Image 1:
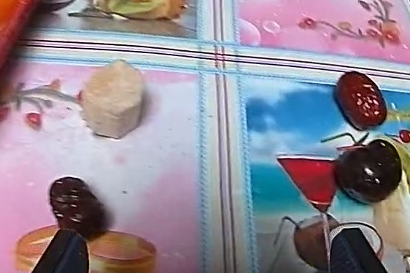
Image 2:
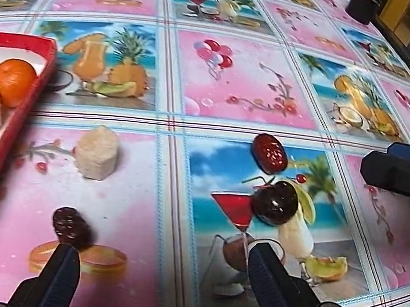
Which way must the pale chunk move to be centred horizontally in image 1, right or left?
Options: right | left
right
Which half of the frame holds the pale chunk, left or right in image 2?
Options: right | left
left
